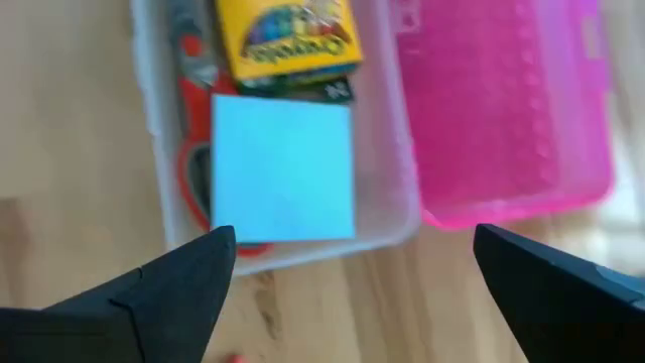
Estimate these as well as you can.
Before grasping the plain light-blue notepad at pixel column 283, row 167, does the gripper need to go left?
yes
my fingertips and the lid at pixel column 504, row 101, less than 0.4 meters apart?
yes
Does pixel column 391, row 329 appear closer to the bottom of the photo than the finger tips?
yes
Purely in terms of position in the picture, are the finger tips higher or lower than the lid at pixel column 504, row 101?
lower
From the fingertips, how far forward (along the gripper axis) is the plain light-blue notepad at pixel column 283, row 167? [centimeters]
6.9 centimeters
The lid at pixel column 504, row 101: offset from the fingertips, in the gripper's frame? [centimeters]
right by 11.9 centimeters / up by 2.7 centimeters / forward by 15.3 centimeters
